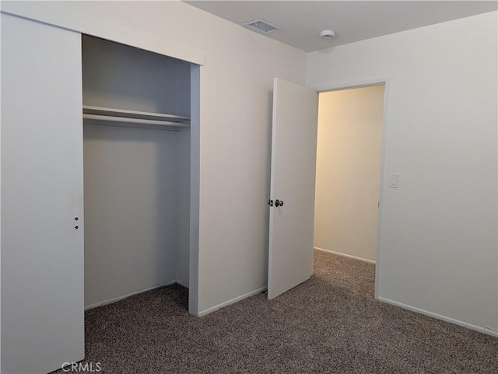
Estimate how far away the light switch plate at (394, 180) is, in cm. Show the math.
Opposite edges: (394, 173), (393, 188)
Actual size ≈ 13.2 cm
Size in the image = sqrt((394 - 393)^2 + (188 - 173)^2) = 15 px
Focal length ≈ 370 px
Distance from the camera = focal length * actual size / size in the image = 370 * 13.2 / 15 = 325.6 cm
